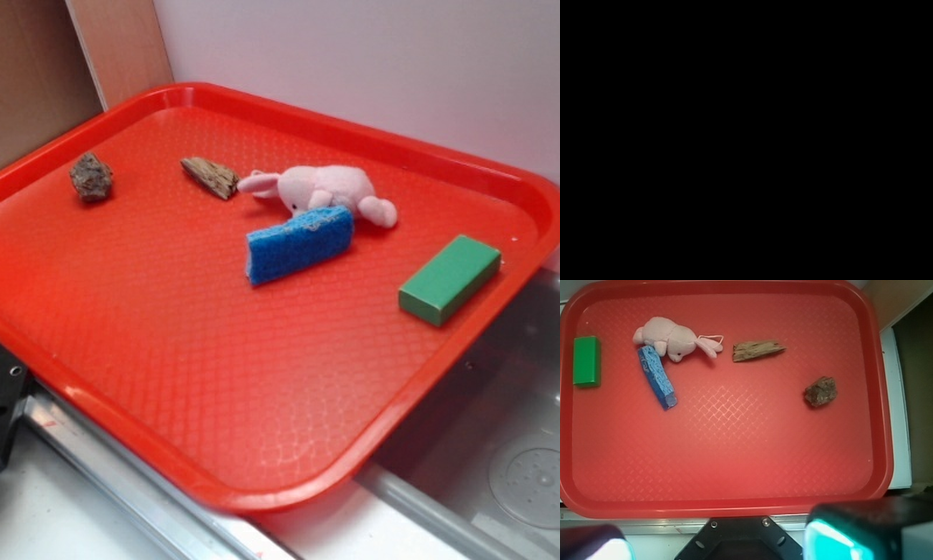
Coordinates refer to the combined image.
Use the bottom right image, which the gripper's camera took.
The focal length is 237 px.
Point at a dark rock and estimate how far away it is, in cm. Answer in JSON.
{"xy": [820, 392], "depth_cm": 29.8}
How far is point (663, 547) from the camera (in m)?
0.303
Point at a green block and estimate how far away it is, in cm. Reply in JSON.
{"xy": [588, 361], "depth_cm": 29.9}
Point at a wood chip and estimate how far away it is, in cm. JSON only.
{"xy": [757, 351], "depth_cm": 30.3}
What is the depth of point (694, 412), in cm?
30.8
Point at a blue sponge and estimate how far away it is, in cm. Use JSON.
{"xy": [656, 377], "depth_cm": 29.1}
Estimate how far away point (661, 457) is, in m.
0.303
